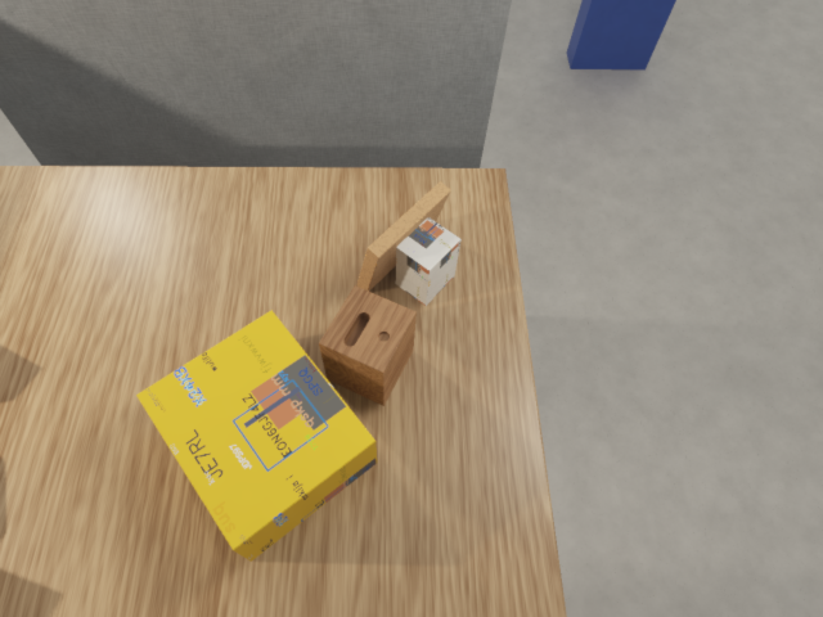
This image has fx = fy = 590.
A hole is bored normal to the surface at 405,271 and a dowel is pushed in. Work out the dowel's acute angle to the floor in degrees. about 0°
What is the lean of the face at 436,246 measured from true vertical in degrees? about 90°
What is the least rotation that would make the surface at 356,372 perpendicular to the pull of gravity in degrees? about 90°
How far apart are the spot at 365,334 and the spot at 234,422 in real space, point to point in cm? about 13 cm
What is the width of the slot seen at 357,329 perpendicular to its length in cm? about 1 cm
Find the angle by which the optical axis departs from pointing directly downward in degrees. about 30°
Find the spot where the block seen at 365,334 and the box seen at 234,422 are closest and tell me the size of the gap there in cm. about 1 cm
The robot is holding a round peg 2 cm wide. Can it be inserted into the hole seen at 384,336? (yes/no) no
